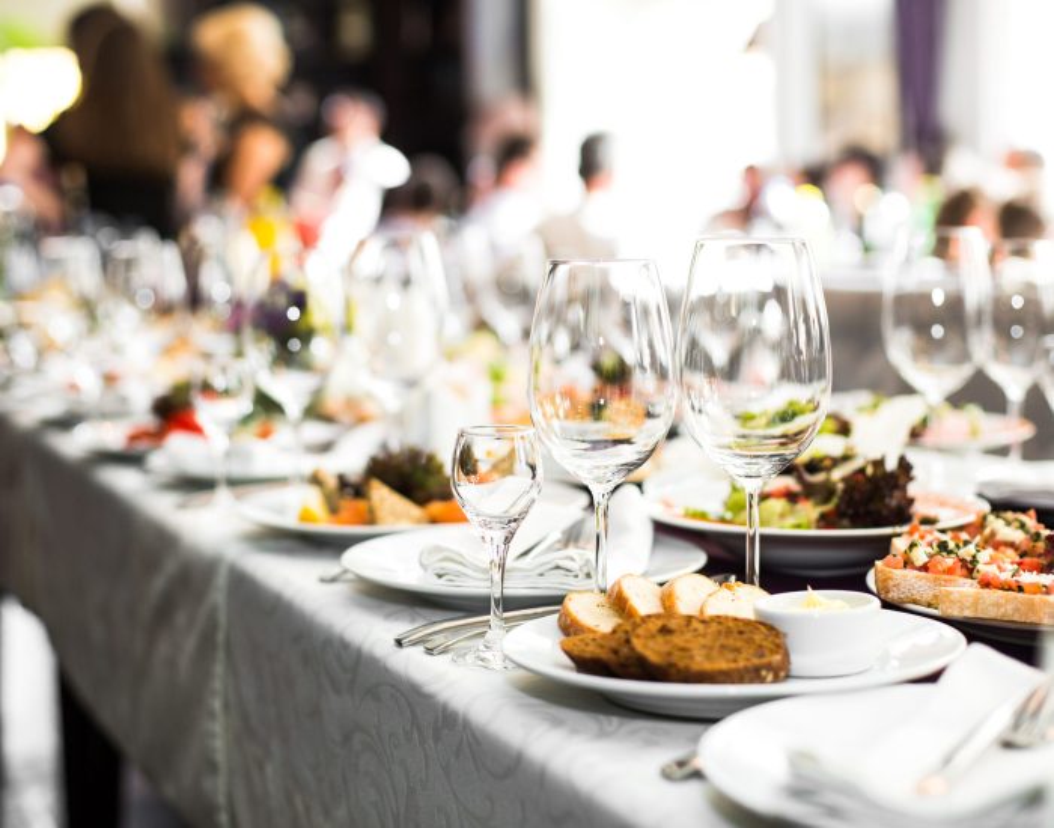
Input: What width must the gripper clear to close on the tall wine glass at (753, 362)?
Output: 0.086 m
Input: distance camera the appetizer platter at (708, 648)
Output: 1.128 m
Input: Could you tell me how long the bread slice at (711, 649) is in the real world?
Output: 0.082 m
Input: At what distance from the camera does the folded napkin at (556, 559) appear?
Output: 1.376 m
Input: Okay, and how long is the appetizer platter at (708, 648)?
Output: 0.234 m
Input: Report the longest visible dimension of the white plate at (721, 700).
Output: 0.232 m
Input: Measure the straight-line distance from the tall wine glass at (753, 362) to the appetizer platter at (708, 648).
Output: 0.192 m
